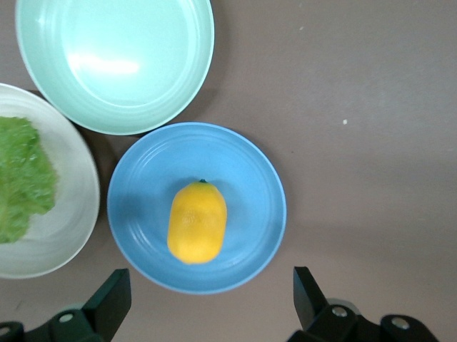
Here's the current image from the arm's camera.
Tell me if the gripper is on the right or left side of the lemon as shown in the photo.
1. right
2. left
Answer:
1
is the blue plate at (178, 154) right of the gripper?
1. Yes
2. No
Answer:
2
To get to the blue plate at (178, 154), does the lemon need to travel up or down in the frame?
1. up
2. down
Answer:
1
